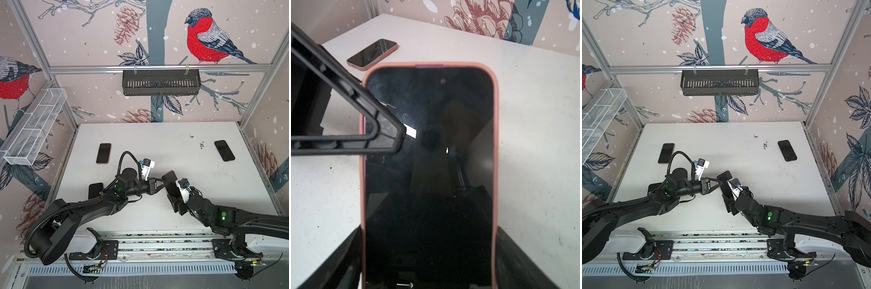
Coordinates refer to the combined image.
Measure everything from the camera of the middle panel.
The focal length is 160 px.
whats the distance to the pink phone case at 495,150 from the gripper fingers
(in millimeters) I'd put it at 59 millimeters.
